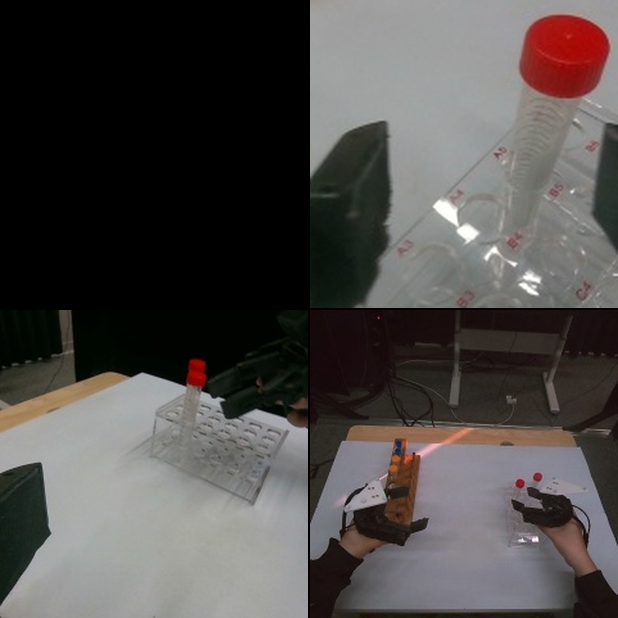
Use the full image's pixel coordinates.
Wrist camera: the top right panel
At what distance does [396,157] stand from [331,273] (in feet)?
0.53

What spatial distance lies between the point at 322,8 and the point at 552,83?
0.28 m

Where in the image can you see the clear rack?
[469,284]

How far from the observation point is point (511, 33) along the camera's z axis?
0.998 ft

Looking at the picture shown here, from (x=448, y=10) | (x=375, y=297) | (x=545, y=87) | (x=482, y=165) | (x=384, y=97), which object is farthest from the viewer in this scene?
(x=448, y=10)

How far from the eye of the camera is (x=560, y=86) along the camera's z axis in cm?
9.9

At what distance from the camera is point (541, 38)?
99mm

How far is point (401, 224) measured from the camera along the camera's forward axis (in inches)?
8.20

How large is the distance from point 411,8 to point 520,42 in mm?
94

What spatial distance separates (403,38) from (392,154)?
0.11 m

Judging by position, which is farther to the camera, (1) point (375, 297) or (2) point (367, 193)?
(1) point (375, 297)

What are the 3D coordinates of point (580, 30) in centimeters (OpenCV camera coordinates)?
(2.9, -3.0, 10.0)

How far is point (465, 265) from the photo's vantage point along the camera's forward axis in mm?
194

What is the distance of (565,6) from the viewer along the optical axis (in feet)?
1.07

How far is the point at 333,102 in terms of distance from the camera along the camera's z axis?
258mm

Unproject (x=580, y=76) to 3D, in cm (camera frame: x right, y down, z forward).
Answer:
(2.8, -1.8, 9.7)

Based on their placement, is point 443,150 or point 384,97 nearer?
point 443,150

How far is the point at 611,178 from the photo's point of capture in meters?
0.09
